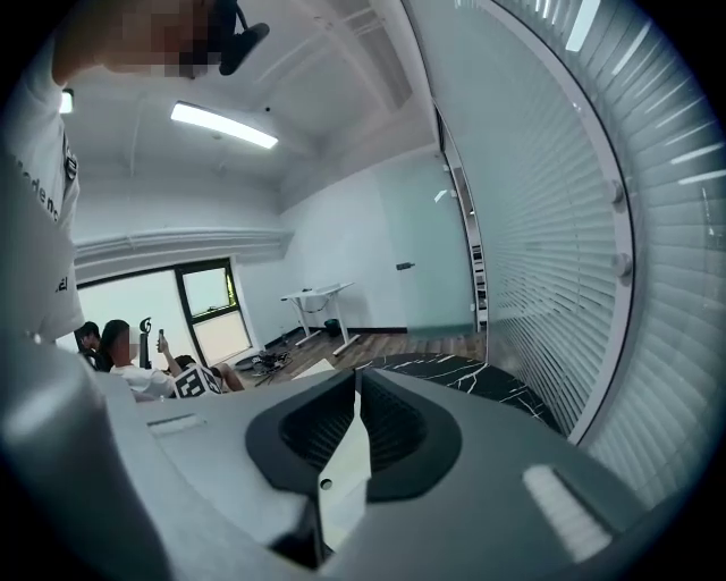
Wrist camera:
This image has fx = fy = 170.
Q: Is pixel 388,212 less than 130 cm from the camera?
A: No.
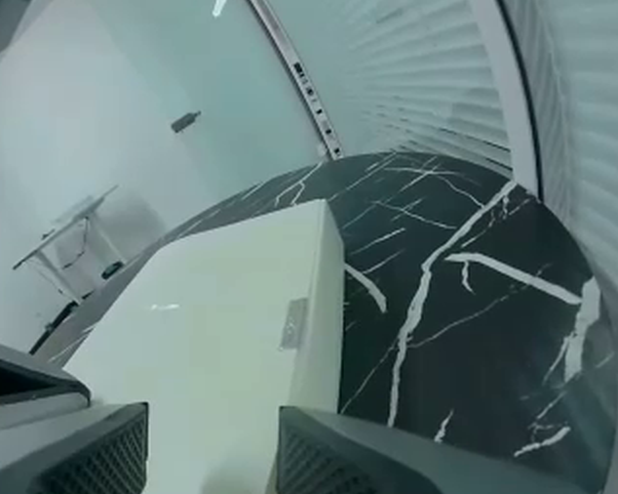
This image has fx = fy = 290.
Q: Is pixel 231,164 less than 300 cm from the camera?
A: Yes.
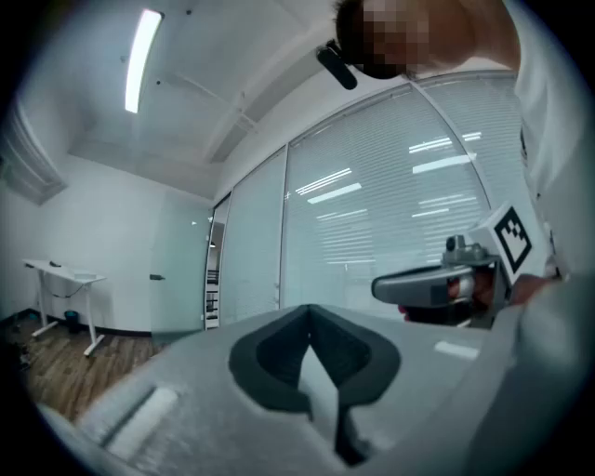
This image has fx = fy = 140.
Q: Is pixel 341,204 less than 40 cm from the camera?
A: No.
